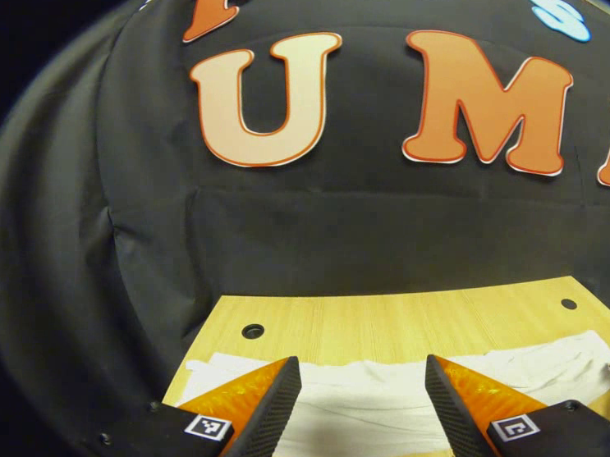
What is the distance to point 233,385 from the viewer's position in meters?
0.106

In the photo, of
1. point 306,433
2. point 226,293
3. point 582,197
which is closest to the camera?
point 306,433

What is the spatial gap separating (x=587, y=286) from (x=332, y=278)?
0.892 metres

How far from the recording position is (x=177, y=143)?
501mm

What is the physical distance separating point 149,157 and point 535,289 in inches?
43.09

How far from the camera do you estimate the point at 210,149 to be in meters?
0.505

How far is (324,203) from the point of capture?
0.523 meters

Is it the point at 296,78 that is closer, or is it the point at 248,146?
the point at 296,78

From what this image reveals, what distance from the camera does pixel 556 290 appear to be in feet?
1.609

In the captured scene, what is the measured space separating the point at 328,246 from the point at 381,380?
0.338 m

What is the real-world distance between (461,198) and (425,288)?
0.977ft

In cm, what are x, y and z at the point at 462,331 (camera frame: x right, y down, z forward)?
(34.4, 26.1, 46.7)

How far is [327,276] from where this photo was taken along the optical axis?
633mm

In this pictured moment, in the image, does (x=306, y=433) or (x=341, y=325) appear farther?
(x=341, y=325)

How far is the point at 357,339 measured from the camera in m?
0.513

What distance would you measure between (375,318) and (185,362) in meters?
0.465

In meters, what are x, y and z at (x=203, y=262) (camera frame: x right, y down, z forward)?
(-0.278, 0.095, 0.667)

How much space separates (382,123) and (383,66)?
0.399 feet

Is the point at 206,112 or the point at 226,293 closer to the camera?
the point at 206,112

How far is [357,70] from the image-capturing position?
362mm

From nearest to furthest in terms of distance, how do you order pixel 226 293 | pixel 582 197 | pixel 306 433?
pixel 306 433, pixel 582 197, pixel 226 293

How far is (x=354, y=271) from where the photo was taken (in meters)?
0.611

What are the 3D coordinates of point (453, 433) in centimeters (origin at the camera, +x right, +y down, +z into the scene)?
(5.7, 9.9, 6.4)
